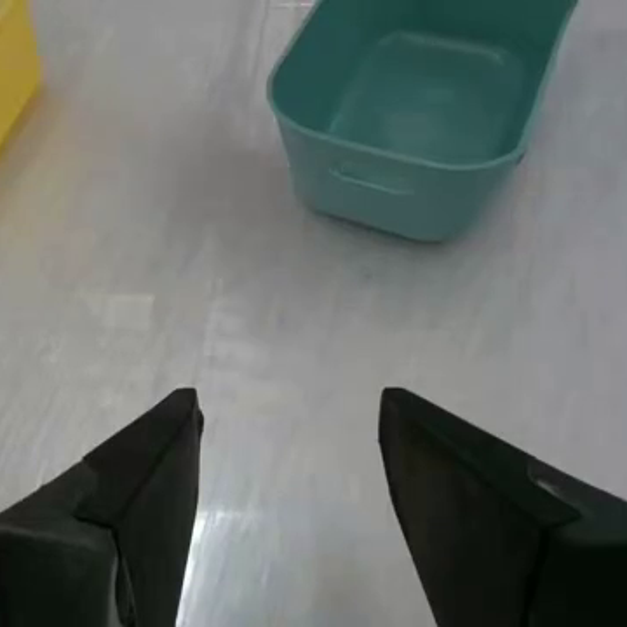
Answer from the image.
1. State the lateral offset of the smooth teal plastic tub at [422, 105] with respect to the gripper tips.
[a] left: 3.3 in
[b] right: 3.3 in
[b] right: 3.3 in
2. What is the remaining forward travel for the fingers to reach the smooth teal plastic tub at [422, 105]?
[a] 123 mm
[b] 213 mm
[b] 213 mm
